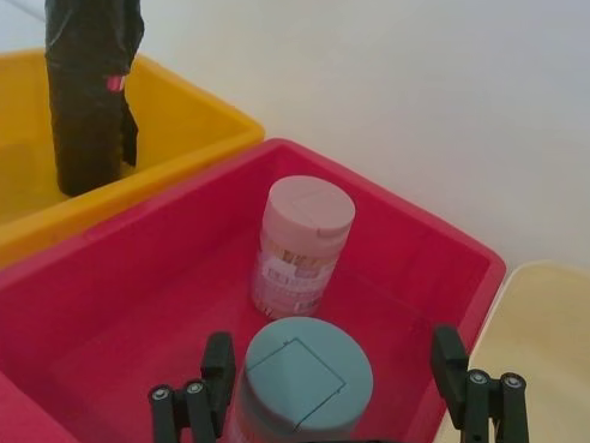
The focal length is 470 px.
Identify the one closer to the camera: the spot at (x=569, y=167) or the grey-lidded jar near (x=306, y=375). grey-lidded jar near (x=306, y=375)
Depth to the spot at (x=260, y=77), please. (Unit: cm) 44.9
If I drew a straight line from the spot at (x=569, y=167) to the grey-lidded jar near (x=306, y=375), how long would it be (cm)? 27.3
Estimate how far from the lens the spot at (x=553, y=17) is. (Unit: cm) 30.5
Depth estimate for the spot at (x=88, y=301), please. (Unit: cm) 23.9
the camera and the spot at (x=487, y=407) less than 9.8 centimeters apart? No
